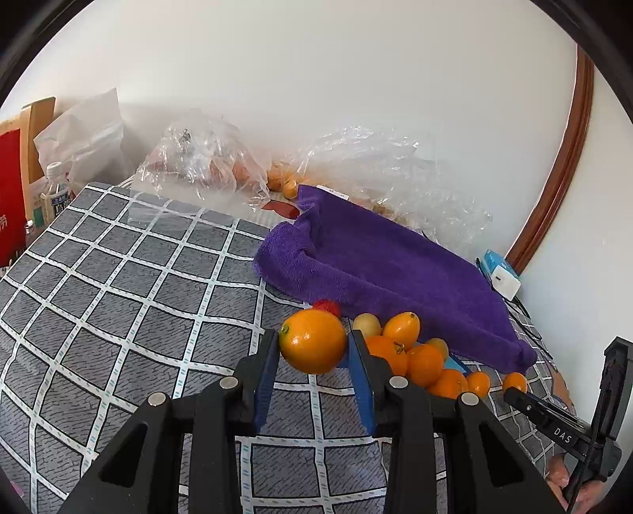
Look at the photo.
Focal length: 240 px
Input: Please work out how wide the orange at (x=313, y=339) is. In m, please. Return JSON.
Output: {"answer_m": 0.032}
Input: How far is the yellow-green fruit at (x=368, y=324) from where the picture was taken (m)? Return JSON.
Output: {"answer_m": 0.193}
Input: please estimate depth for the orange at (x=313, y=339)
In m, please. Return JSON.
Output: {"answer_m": 0.106}
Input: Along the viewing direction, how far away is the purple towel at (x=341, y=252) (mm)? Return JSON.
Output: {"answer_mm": 296}
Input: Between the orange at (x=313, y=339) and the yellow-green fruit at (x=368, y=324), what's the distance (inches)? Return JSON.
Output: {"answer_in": 3.9}
